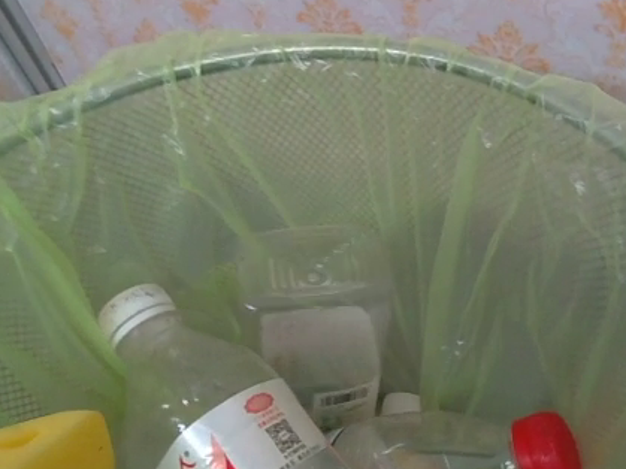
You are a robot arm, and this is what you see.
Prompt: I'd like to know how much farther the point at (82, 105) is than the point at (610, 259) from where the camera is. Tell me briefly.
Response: Around 4.4 cm deeper.

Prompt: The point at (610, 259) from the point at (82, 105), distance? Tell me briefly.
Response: 18.7 cm

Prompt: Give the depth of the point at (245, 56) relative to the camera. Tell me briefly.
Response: About 22.0 cm.

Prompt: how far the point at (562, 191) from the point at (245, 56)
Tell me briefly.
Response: About 12.4 cm, straight-line.

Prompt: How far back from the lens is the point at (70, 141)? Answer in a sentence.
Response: The depth is 21.8 cm.

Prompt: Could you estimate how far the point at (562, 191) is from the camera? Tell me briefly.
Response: Somewhere near 18.1 cm.

